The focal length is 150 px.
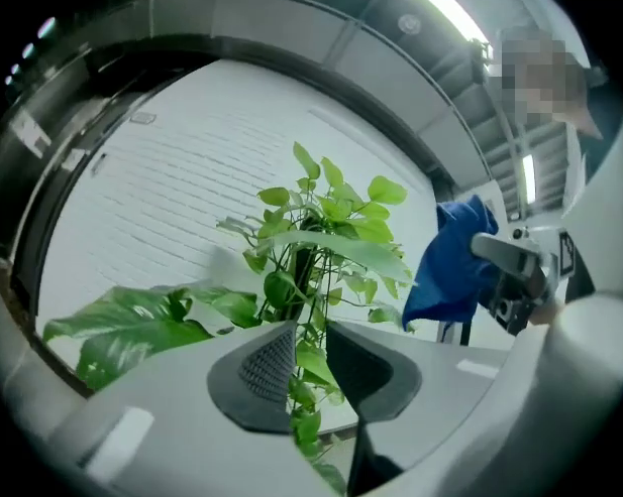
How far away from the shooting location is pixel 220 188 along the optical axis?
742mm

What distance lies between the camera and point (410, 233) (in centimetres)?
143.6

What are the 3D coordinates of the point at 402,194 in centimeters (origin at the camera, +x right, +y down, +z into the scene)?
(26.2, -15.7, 38.8)

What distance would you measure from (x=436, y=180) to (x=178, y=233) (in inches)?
131.75

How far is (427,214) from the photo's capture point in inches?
69.06

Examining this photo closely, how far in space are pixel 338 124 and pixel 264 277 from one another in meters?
1.547

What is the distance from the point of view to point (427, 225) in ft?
5.534

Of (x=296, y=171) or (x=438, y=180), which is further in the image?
(x=438, y=180)

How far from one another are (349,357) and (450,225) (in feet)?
0.550

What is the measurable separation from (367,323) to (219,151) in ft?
4.907

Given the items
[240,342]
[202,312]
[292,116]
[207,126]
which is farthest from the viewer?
[292,116]

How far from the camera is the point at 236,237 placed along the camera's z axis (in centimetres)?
73.2

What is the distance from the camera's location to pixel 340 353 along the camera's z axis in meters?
0.087

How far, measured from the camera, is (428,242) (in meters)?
1.605

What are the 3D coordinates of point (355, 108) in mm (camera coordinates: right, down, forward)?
(572, -1827, 1520)

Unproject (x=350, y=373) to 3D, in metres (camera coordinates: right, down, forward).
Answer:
(0.024, 0.079, 0.079)

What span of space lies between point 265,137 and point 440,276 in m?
1.230

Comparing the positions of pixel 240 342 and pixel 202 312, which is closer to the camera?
pixel 240 342

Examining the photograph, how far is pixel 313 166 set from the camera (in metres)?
0.500

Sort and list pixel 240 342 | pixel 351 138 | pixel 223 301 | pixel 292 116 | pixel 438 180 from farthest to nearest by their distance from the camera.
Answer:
pixel 438 180 > pixel 351 138 > pixel 292 116 > pixel 223 301 > pixel 240 342

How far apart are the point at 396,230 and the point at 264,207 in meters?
1.179

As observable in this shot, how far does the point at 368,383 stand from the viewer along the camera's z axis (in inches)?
2.63

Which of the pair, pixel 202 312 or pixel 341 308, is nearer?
pixel 202 312
